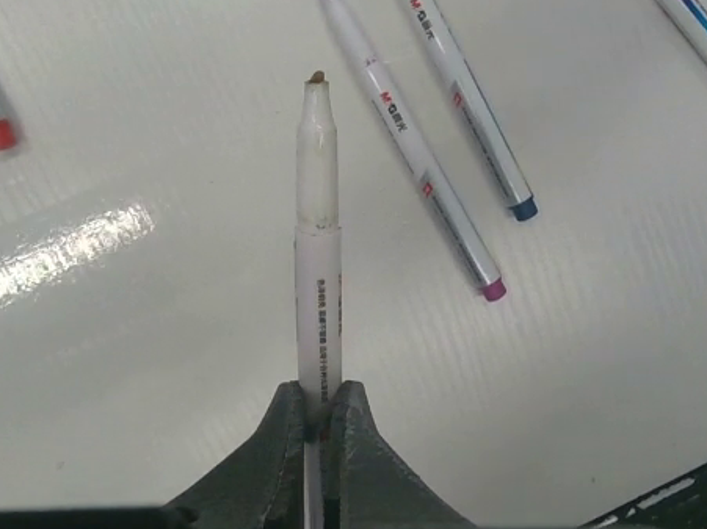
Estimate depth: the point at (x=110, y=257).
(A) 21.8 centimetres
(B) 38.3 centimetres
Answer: A
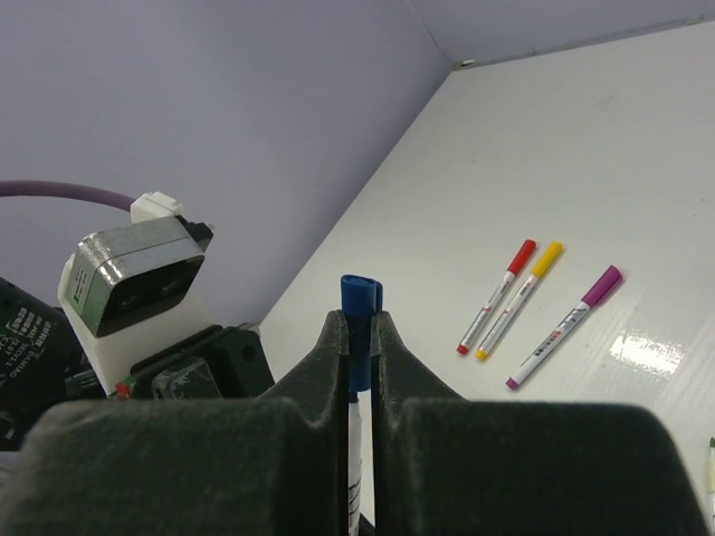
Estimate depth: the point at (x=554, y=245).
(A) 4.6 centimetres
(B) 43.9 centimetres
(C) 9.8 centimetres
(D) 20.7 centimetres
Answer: B
